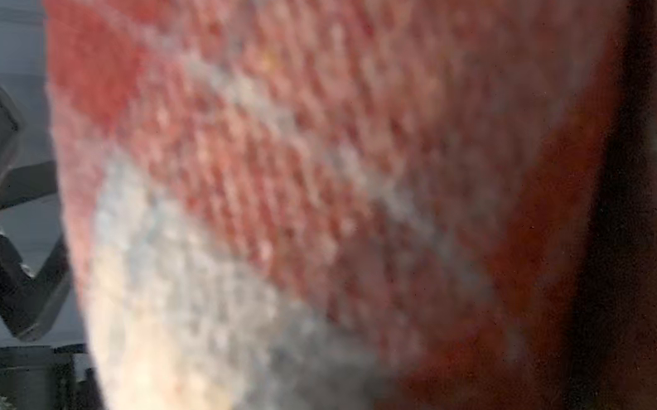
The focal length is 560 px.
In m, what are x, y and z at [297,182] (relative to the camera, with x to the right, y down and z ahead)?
(-0.003, -0.002, 0.050)

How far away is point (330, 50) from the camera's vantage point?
0.051m

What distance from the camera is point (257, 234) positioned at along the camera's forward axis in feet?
0.172

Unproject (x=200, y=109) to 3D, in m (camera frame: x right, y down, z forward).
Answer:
(-0.011, -0.008, 0.055)

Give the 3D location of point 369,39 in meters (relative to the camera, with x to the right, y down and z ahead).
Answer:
(0.004, -0.013, 0.051)

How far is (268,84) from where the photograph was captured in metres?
0.052

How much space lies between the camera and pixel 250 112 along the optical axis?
53 millimetres

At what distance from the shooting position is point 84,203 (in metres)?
0.061

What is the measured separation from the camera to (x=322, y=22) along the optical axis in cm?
5.1

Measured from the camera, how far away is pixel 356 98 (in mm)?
50

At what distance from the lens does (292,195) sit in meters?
0.051

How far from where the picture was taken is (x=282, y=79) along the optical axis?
2.04 inches
